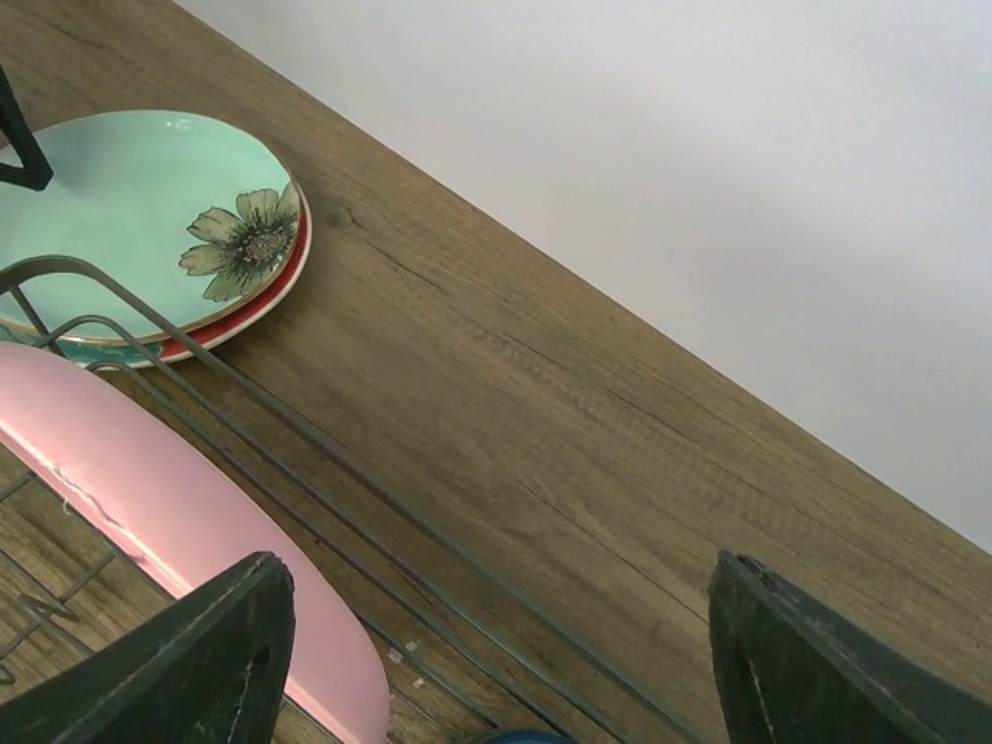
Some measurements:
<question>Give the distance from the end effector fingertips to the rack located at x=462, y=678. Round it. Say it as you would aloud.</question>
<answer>ten inches</answer>
